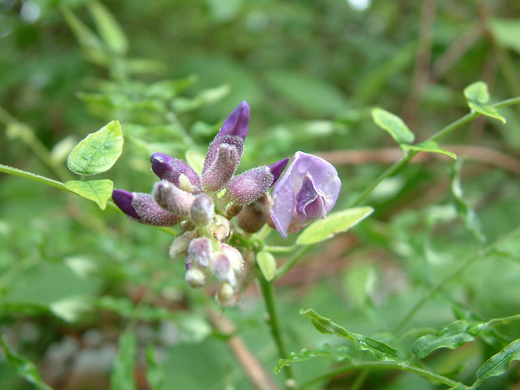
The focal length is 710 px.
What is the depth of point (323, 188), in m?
0.195
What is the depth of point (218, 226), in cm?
18.3
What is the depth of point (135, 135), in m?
0.241
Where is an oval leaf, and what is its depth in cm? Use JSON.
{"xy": [333, 225], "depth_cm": 19.4}
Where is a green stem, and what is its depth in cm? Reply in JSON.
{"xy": [274, 318], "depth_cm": 21.0}
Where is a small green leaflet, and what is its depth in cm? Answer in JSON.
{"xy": [353, 337], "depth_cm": 16.8}
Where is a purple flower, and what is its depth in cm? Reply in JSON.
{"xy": [304, 192], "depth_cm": 19.2}
